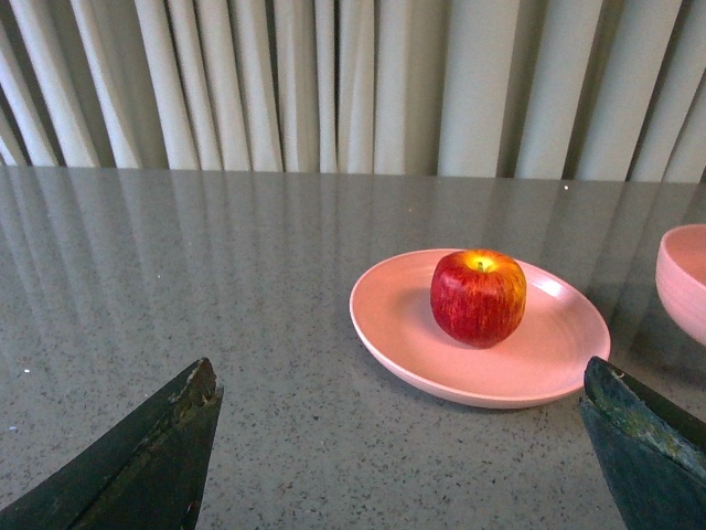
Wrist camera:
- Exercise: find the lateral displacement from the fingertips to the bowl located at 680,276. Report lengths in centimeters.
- 20.5 centimeters right
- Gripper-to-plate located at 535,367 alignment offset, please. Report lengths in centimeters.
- 12.4 centimeters right / 14.9 centimeters down
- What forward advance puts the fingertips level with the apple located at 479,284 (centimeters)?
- 18.0 centimeters
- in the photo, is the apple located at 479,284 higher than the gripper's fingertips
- yes
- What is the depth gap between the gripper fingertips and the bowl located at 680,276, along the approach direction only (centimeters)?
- 16.7 centimeters
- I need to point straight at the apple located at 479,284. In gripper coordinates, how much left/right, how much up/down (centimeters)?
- 7.8 centimeters right / 8.9 centimeters down
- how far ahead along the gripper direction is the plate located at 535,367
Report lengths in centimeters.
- 16.3 centimeters
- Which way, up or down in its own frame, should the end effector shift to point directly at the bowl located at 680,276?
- down
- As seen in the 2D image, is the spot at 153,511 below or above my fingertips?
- below
